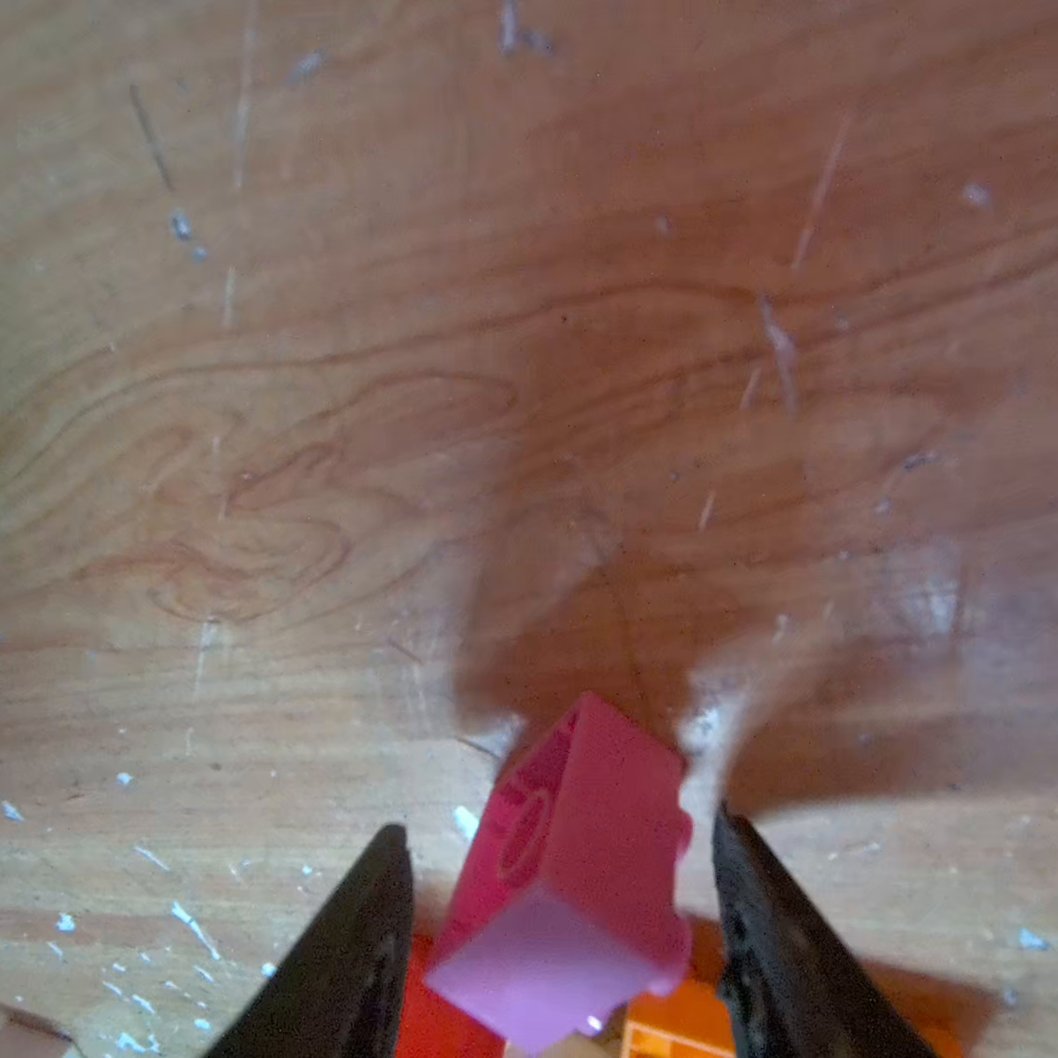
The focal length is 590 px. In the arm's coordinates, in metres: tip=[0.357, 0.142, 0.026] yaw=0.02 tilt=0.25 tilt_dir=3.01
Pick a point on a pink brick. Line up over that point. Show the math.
Pink brick: at (566, 935)
Going straight down, the gripper lands at: (567, 853)
Gap right in the picture ≈ 0.005 m
Gap up in the picture ≈ 0.014 m, after correcting for the viewing angle (in raw pixels, the point is below the landing spot)
Picture right, in the arm's axes = (cos(yaw), sin(yaw)) = (cos(0.02), sin(0.02)) = (1.000, 0.020)
Picture up, in the arm's axes = (-sin(yaw), cos(yaw)) = (-0.020, 1.000)
Move = gap right × picture right + gap up × picture up = 0.005 × (1.000, 0.020) + 0.014 × (-0.020, 1.000) = (0.005, 0.014) m
Target = tip + move = (0.357, 0.142) + (0.005, 0.014) = (0.362, 0.156) m
Length of the move = √(0.005² + 0.014²) = 0.015 m
Lined up before the move (within 0.02 m)? 0.015 < 0.02, so yes
